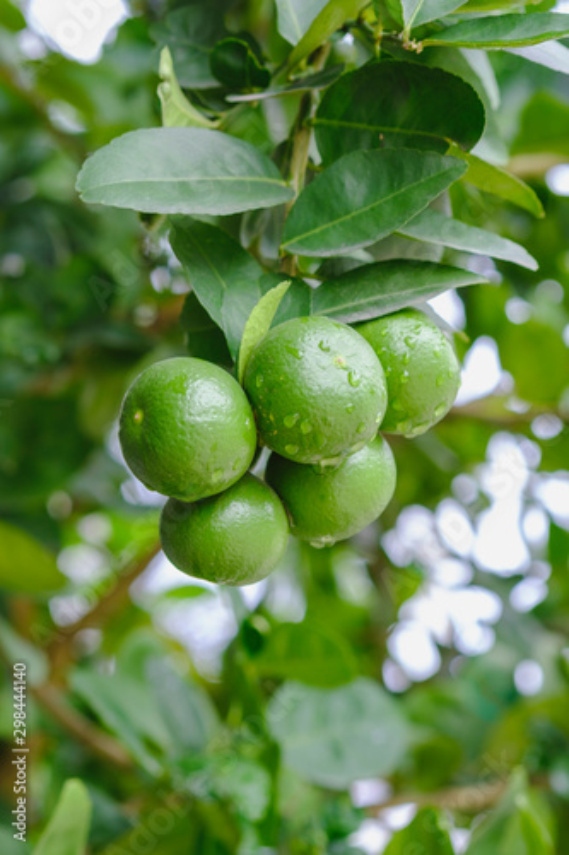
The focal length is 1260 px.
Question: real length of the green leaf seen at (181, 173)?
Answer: Roughly 0.066 m.

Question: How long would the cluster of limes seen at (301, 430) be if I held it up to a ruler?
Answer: Around 0.107 m long.

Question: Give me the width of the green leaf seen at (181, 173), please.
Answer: My estimate is 0.027 m.

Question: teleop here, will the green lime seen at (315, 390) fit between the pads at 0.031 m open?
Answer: no

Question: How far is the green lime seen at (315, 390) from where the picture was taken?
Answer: Depth: 0.392 m.

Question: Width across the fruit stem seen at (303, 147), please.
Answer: My estimate is 0.006 m.

